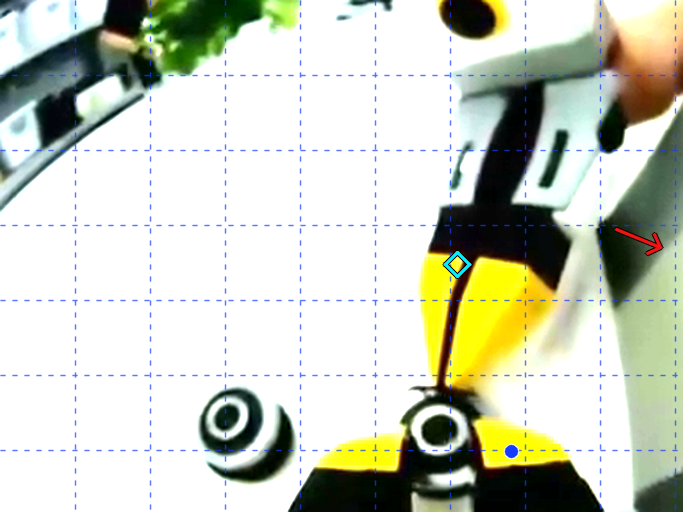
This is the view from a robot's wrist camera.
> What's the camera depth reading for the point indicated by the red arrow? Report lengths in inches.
6.2
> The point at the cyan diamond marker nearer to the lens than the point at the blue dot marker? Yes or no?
No
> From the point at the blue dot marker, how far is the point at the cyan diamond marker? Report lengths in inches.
2.8
